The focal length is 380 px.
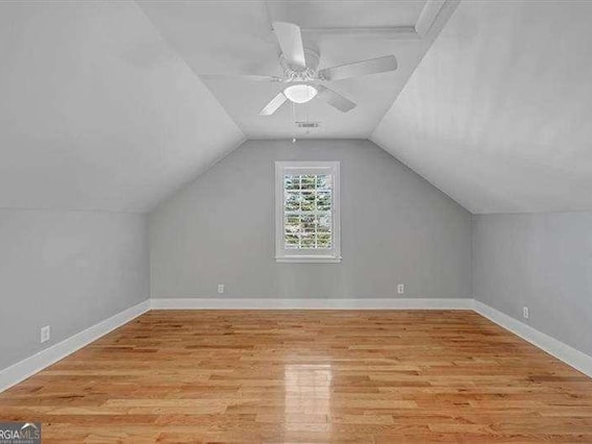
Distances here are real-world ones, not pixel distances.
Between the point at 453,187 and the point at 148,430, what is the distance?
13.6 feet

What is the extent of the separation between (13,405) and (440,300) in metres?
4.80

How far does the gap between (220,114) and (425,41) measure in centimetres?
227

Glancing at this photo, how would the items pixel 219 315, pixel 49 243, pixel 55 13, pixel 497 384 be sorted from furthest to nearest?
1. pixel 219 315
2. pixel 49 243
3. pixel 497 384
4. pixel 55 13

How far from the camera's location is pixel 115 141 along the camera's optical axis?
3.13 meters

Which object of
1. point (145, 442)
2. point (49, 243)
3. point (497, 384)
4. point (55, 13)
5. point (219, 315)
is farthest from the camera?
point (219, 315)

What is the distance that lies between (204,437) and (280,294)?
316cm

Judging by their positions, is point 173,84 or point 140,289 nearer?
point 173,84

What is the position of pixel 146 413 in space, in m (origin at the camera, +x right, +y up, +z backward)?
(-1.02, -1.31, -2.62)

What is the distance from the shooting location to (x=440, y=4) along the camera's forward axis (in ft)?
6.66

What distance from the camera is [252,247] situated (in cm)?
547

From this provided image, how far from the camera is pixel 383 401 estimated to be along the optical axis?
2695 mm

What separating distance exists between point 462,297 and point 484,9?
4266 millimetres

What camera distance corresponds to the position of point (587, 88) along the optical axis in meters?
1.89

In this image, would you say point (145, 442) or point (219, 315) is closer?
point (145, 442)

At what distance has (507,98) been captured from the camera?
2.42m

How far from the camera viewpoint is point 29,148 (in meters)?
2.48

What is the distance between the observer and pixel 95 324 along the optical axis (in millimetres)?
4221

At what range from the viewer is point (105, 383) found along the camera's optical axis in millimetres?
3098

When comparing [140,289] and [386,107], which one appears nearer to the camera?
[386,107]

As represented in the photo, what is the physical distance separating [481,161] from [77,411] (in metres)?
3.83

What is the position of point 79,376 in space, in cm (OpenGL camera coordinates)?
(-180, -129, -322)

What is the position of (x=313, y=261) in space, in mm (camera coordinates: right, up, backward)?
(253, -562, -5416)
